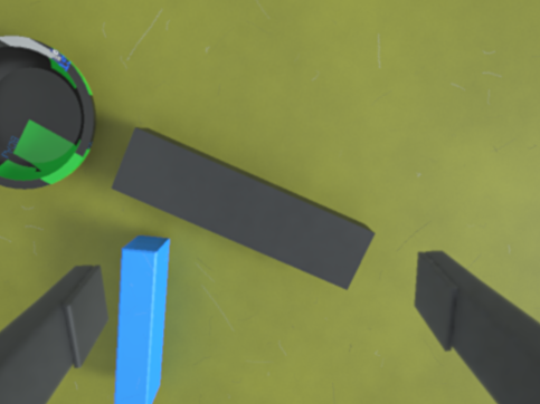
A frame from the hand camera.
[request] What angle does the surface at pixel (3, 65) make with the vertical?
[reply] 42 deg
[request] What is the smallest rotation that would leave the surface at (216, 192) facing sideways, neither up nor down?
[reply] 90 deg
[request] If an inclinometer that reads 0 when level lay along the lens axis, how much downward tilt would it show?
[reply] 81 deg
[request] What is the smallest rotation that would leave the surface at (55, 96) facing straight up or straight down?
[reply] 0 deg
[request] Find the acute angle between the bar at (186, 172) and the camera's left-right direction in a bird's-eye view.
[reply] 24 deg
